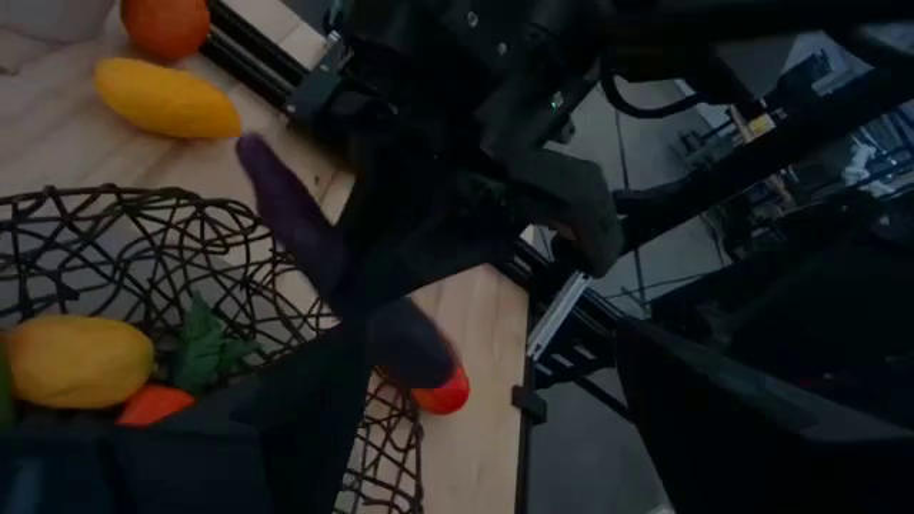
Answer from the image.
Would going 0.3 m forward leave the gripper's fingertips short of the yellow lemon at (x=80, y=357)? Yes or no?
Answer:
no
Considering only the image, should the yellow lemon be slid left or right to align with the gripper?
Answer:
right
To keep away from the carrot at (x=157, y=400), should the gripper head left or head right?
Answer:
right
